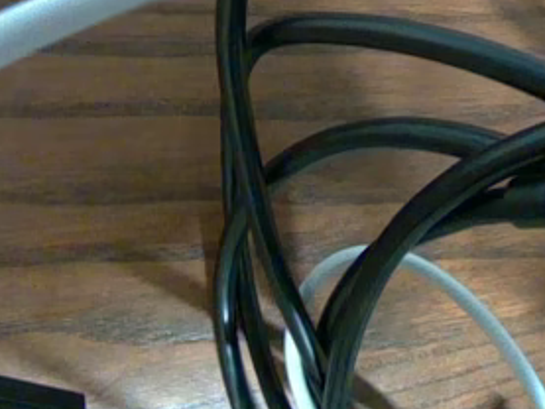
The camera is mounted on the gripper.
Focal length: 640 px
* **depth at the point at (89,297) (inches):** 5.4
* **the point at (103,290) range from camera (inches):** 5.4
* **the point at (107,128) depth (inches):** 5.4
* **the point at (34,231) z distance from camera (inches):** 5.3
